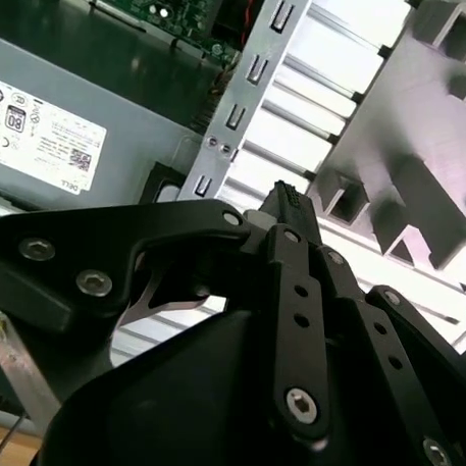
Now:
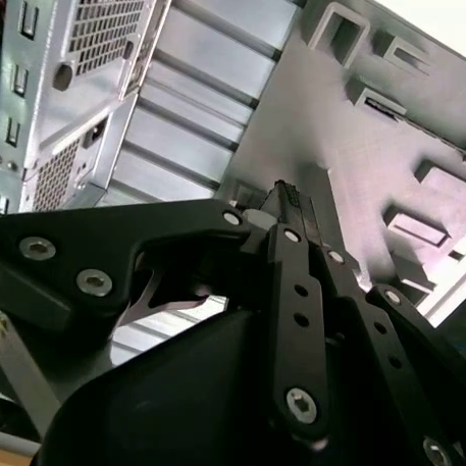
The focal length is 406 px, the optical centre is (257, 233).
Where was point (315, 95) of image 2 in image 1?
[420, 90]
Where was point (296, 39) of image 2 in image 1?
[407, 37]
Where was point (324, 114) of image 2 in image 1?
[426, 108]
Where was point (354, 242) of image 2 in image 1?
hidden
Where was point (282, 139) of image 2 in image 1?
[383, 132]
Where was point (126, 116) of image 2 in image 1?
hidden
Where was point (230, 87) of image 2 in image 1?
[338, 82]
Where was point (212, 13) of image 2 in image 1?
[330, 13]
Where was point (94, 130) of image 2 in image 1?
hidden
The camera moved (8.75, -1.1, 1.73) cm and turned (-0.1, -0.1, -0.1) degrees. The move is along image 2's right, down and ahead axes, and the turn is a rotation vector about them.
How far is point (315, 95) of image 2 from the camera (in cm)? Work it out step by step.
Match in image 1: (420, 90)
Lens distortion: small
With the camera's turn undone = (420, 90) rotated by (0.1, 0.1, 0.1) degrees = (421, 89)
Parallax in x = 421 − 315 = 106 px
Pixels from centre = 421 − 257 = 164 px
Depth = (focal length × move right − pixels from centre × move ahead) ÷ parallax = (406 × 8.75 − 164 × 1.73) ÷ 106 = (3552.5 − 283.72) ÷ 106 = 3268.78 ÷ 106 = 30.8 cm
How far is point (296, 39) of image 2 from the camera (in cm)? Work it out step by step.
Match in image 1: (407, 37)
Lens distortion: small
With the camera's turn undone = (407, 37) rotated by (0.1, 0.1, 0.1) degrees = (408, 36)
Parallax in x = 408 − 296 = 112 px
Pixels from centre = 408 − 257 = 151 px
Depth = (focal length × move right − pixels from centre × move ahead) ÷ parallax = (406 × 8.75 − 151 × 1.73) ÷ 112 = (3552.5 − 261.23) ÷ 112 = 3291.27 ÷ 112 = 29.4 cm
